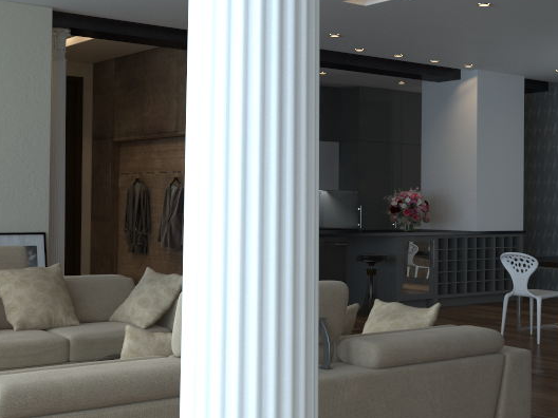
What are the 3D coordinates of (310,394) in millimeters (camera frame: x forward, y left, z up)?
(1165, -39, -229)

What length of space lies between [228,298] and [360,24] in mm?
8115

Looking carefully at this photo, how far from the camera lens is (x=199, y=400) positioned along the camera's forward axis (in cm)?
114

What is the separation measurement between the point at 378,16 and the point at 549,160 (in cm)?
549

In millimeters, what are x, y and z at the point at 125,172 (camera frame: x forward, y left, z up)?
(11335, 1844, 440)

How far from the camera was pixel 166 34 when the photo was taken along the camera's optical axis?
9435 millimetres

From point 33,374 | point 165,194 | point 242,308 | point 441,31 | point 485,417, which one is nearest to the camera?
point 242,308

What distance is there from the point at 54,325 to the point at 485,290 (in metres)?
6.99

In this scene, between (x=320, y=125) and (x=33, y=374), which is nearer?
(x=33, y=374)

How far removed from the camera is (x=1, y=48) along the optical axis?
26.7 feet

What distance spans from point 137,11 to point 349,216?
6040 millimetres

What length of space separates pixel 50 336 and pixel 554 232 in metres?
8.68

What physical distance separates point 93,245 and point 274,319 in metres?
10.9

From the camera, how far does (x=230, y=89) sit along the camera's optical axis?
44.3 inches

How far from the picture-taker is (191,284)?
1.16 metres

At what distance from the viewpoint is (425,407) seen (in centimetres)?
398

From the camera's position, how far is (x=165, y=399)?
3.26 m

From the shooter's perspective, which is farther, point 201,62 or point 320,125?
point 320,125

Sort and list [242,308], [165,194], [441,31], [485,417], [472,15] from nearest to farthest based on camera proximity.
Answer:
[242,308] → [485,417] → [472,15] → [441,31] → [165,194]

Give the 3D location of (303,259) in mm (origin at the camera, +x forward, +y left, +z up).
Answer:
(1147, -31, -61)

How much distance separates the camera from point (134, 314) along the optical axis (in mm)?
6680

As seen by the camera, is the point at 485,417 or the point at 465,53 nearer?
the point at 485,417

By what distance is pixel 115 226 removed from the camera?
451 inches
